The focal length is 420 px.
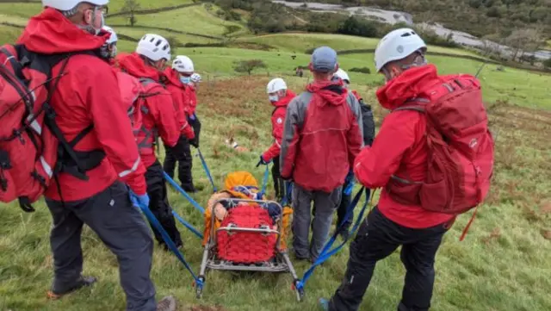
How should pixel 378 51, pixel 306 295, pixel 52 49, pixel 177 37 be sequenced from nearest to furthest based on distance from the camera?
pixel 52 49 → pixel 378 51 → pixel 306 295 → pixel 177 37

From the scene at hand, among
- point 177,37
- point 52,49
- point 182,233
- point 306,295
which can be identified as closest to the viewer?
point 52,49

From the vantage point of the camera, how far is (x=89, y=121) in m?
3.51

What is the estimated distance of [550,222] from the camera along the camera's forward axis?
11.7 m

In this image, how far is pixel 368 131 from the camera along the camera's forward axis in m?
7.51

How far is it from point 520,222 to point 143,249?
11.0 meters

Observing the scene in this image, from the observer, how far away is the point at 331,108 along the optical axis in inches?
227

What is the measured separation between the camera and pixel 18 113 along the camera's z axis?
3.06 m

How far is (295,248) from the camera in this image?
6.64 meters

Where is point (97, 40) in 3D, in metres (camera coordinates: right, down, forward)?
(-1.44, -0.94, 3.37)

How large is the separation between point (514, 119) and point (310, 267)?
1315 inches

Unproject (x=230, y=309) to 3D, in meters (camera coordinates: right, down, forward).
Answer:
(-0.52, 1.79, 4.82)

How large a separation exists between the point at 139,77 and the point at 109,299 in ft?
9.65

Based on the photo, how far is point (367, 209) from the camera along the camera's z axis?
9945 mm

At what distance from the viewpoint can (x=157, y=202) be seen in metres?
6.13

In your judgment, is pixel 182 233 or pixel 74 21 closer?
pixel 74 21

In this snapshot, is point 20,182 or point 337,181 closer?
point 20,182

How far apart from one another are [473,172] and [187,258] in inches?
169

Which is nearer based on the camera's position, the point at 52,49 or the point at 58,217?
the point at 52,49

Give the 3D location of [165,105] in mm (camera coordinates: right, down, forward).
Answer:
(-1566, -712, 5922)

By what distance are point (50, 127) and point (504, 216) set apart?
1182 centimetres

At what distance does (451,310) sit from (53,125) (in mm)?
5399

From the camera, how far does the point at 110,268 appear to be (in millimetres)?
5426
